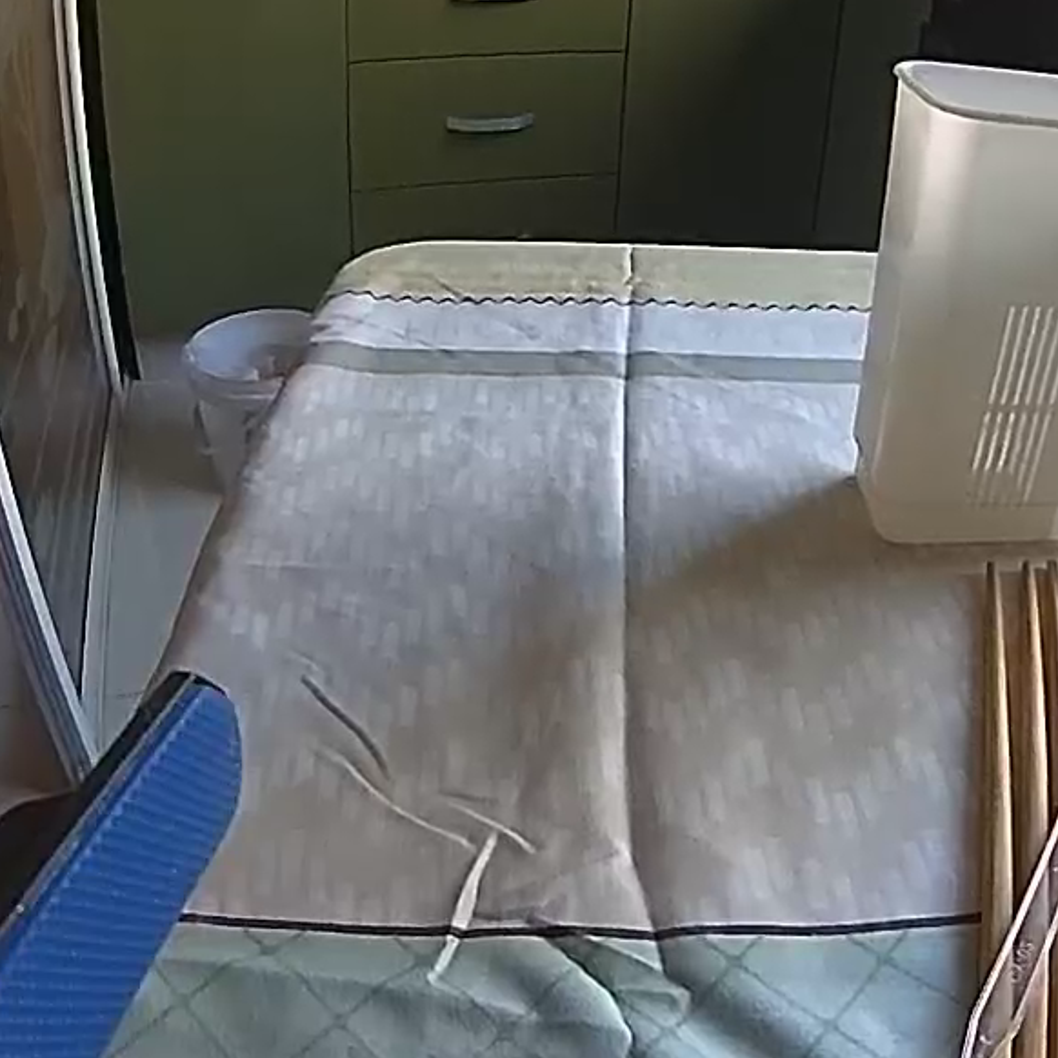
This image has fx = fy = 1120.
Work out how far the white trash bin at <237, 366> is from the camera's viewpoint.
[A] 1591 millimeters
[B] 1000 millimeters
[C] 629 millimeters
A
